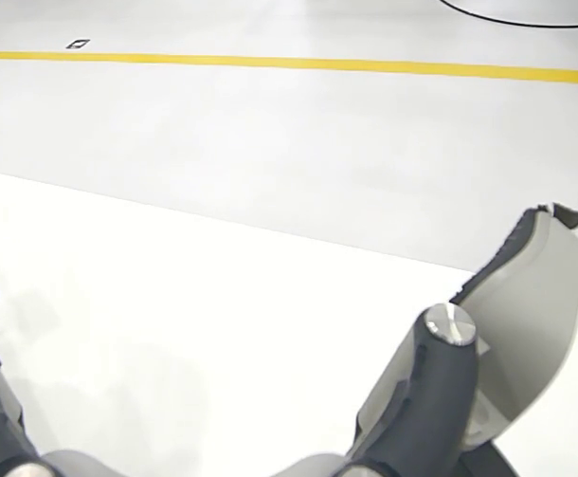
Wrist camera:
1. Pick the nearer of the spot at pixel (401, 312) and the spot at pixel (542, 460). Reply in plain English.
The spot at pixel (542, 460) is in front.
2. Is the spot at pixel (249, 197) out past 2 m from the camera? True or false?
False
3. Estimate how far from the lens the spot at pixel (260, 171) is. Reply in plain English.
About 1.52 m from the camera.
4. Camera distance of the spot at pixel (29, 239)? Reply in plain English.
Close to 0.53 m.
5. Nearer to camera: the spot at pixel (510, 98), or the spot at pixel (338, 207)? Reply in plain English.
It's the spot at pixel (338, 207).
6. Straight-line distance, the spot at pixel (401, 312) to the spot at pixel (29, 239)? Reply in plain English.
Around 0.44 m, point to point.
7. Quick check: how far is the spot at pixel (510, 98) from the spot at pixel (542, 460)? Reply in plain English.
Roughly 1.59 m in a straight line.
